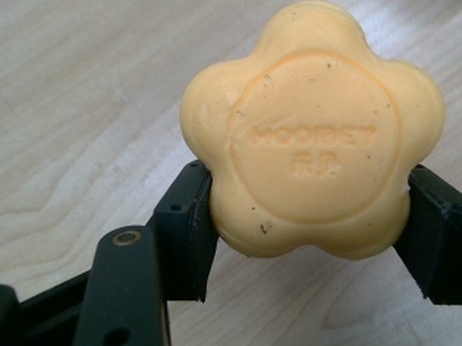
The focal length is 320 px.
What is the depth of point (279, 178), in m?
0.06
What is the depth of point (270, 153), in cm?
6.3
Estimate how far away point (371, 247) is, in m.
0.07
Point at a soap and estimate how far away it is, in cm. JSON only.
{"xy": [311, 118], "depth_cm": 6.0}
